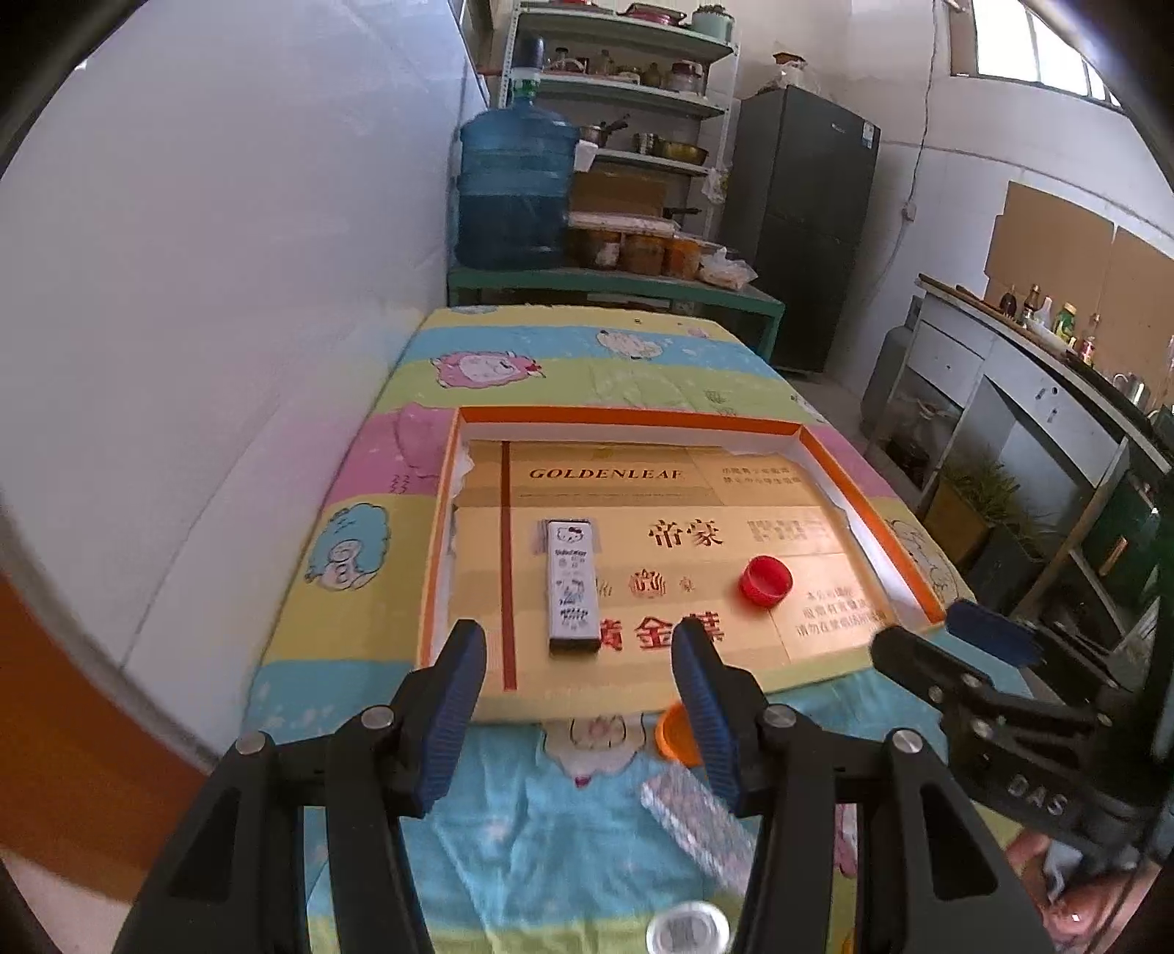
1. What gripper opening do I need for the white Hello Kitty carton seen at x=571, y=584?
2.6 centimeters.
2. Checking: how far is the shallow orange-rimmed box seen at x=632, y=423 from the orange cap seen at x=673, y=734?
24.2 centimeters.
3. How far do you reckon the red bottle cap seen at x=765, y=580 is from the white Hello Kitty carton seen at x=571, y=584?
12.0 centimeters.
